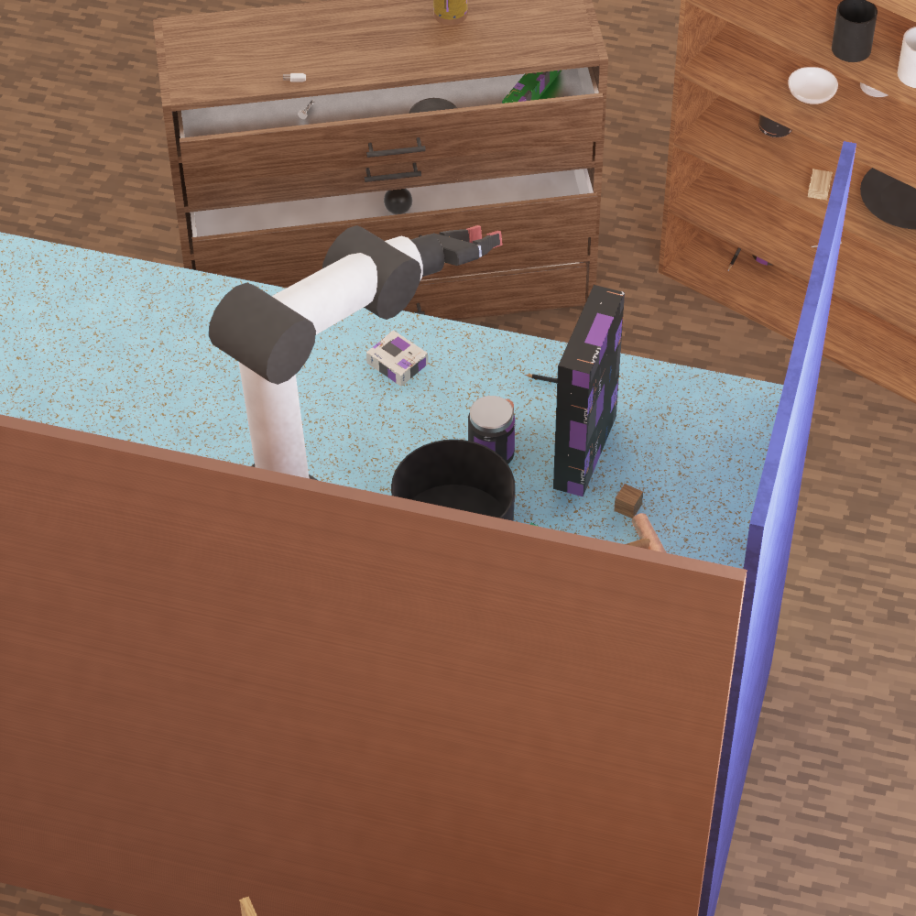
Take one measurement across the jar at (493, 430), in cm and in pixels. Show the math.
Real size: about 7.6 cm
Edge pixels: (468, 430), (514, 430)
Apparent size = 514 - 468 = 46 px
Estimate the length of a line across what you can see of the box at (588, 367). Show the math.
Real size: about 36.0 cm
Edge pixels: (580, 495), (594, 285)
Apparent size = sqrt((594 - 580)^2 + (495 - 285)^2) = 210 px
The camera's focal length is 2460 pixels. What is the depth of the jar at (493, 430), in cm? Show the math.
Distance from the camera = focal length * real size / apparent size = 2460 * 7.6 / 46 = 406.4 cm
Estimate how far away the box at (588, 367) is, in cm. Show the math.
Distance from the camera = focal length * real size / apparent size = 2460 * 36.0 / 210 = 421.7 cm
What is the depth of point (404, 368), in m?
4.224
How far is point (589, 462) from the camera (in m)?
4.051
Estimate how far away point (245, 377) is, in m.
3.610
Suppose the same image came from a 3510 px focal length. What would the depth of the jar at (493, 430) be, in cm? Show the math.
Distance from the camera = focal length * real size / apparent size = 3510 * 7.6 / 46 = 579.9 cm
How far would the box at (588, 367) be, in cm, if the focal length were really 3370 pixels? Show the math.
Distance from the camera = focal length * real size / apparent size = 3370 * 36.0 / 210 = 577.7 cm
